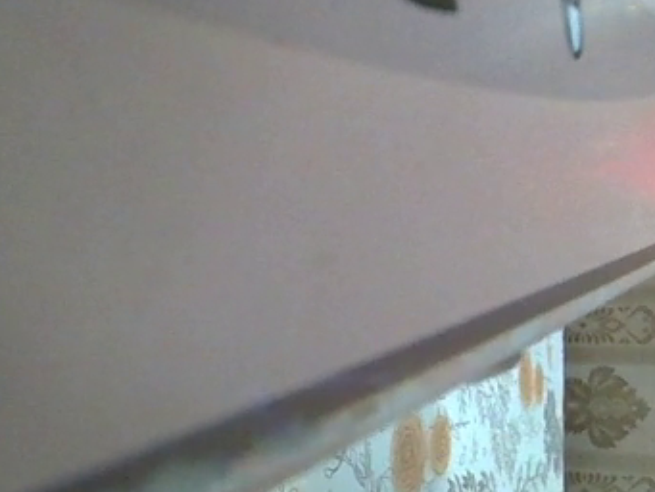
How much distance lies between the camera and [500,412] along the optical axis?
1.442 ft

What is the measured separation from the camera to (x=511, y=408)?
0.46 m

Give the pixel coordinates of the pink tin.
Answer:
[102,193]

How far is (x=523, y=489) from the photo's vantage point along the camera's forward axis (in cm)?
47.8

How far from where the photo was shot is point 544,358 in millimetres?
560

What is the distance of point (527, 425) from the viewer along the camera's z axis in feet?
1.64

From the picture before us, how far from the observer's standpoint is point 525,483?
484 millimetres
